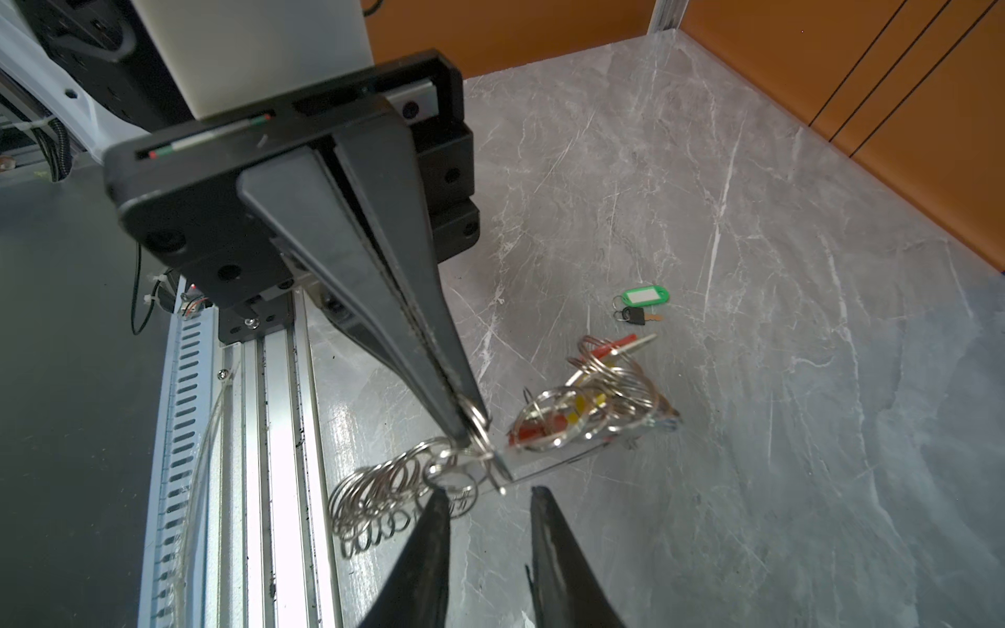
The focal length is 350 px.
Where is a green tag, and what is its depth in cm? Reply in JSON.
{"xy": [650, 295], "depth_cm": 37.0}
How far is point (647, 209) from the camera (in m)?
0.434
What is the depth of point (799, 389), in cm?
32.1
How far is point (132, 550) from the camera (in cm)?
27.1
